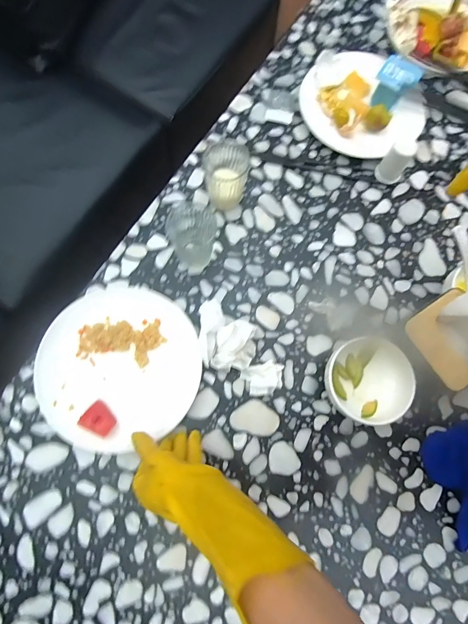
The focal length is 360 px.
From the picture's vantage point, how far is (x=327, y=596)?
0.256 meters

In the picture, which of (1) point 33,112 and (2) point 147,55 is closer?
(1) point 33,112

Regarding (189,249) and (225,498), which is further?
(189,249)

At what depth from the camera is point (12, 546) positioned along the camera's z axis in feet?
1.489

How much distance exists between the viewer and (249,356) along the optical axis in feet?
1.676

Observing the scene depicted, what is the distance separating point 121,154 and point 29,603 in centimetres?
89.3

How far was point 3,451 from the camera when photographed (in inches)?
18.93

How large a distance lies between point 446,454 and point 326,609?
13.66 inches

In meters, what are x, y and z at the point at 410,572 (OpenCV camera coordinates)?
(0.232, 0.343, 0.469)

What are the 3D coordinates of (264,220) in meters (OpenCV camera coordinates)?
(0.052, -0.154, 0.596)

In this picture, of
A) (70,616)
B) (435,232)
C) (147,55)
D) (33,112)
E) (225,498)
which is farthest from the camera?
(147,55)

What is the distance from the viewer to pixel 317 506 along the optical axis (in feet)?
1.588

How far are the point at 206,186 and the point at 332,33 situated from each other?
1.437ft

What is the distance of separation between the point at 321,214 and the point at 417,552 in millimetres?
510

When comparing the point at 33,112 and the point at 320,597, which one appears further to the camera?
the point at 33,112

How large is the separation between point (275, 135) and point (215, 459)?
552 mm

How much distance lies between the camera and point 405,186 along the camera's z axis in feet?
2.046

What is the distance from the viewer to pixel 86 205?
0.900 metres

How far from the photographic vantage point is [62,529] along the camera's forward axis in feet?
1.505

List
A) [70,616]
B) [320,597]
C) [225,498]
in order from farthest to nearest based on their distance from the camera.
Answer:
[70,616], [225,498], [320,597]

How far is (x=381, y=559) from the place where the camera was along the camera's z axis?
47.0 centimetres

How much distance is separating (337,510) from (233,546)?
0.873ft

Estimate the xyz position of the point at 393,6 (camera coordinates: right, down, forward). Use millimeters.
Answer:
(282, -541, 629)
